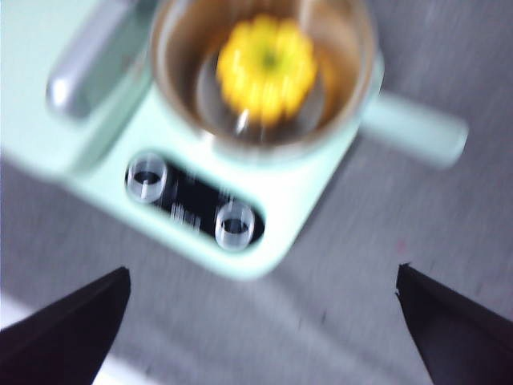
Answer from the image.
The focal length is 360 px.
Distance from the end of the fingers to the yellow pumpkin, please. Answer in cm. Answer: 20.1
How far the fingers are from the steamer in cm? Answer: 16.9
